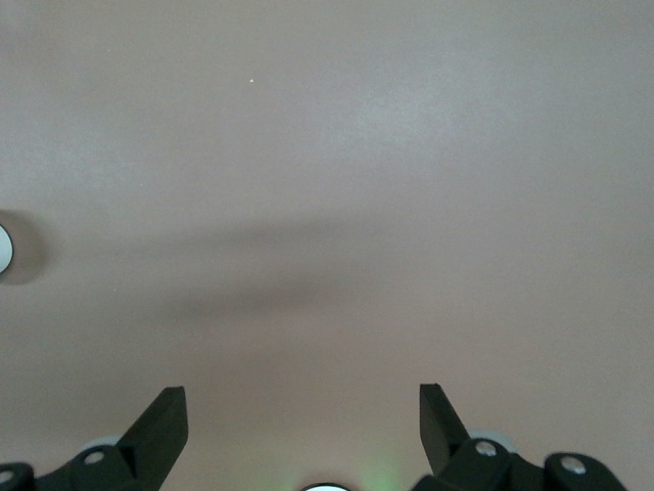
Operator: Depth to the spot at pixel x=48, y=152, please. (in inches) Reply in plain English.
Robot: I'd estimate 24.0 inches.
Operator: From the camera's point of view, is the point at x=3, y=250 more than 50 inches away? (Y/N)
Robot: N
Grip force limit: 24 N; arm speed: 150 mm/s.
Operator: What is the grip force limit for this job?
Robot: The grip force limit is 24 N.
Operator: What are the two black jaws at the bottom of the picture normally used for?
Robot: Gripping and picking things up
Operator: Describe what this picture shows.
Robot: A mostly bare, greyish-beige surface with soft shadows is seen between two black gripper fingers, with a pale rounded object partly visible at the left edge and another at the bottom edge.
